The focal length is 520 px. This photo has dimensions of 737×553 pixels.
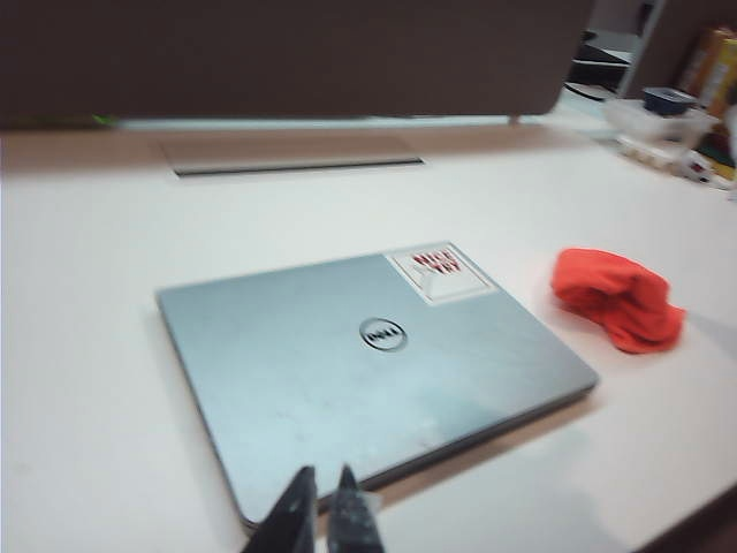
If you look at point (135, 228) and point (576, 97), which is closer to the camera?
point (135, 228)

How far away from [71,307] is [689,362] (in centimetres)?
58.9

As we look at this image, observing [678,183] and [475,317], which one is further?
[678,183]

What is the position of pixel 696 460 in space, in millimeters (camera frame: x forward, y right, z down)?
(433, 262, 150)

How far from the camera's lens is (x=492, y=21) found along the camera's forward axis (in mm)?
887

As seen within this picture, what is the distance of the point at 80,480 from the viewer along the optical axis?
0.328 meters

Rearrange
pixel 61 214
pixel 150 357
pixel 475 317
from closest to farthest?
pixel 150 357 → pixel 475 317 → pixel 61 214

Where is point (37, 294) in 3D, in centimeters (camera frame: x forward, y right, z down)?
(44.7, -29.0, 1.4)

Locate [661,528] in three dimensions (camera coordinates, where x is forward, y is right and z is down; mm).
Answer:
(375, 202, 179)

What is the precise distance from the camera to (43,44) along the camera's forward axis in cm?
61.0

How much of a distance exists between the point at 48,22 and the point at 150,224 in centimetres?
27.5

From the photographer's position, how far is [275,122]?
84.9cm

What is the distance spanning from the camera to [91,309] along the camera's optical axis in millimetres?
445

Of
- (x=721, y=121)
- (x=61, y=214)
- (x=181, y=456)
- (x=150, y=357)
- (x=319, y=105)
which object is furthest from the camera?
(x=721, y=121)

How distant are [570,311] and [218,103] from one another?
55.6cm

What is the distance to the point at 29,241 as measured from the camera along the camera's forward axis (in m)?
0.500

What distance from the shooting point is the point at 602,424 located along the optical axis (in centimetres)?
44.7

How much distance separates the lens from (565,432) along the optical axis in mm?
432

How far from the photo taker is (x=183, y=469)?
0.346 meters

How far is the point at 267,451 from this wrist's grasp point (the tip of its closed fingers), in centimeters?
27.1

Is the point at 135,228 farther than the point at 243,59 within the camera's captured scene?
No

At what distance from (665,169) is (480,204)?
484 mm

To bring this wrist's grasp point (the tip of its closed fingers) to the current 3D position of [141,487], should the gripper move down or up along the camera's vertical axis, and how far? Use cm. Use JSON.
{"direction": "down", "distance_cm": 9.4}

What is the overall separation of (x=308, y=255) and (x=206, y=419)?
0.246 m

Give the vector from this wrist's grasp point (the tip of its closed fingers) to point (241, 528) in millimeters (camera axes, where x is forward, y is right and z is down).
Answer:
(227, -75, 116)

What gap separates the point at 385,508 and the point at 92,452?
0.643ft

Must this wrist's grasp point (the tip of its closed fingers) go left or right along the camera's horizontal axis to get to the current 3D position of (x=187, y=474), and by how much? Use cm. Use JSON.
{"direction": "left", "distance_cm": 11.6}
